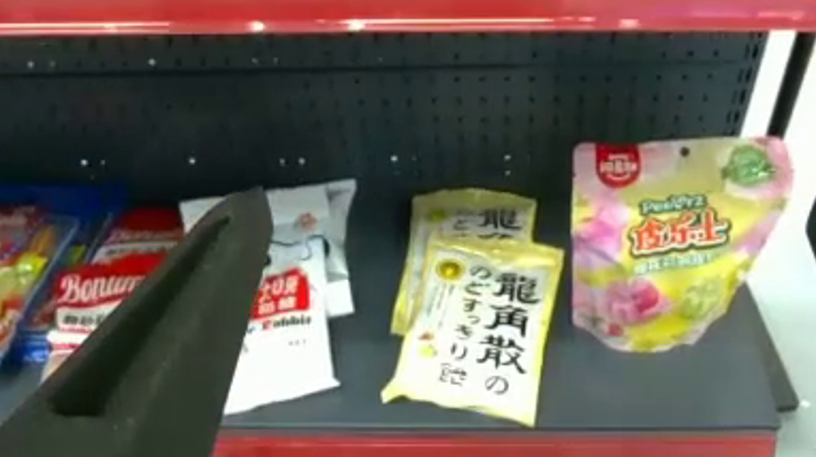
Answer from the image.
<question>In this picture, how far from the camera is the yellow packet located at x=473, y=347 (millimeters)?</question>
<answer>622</answer>
<question>The yellow packet located at x=473, y=347 less wide than 80 millimeters? Write 1 for yes and 0 for no.</question>
<answer>0</answer>
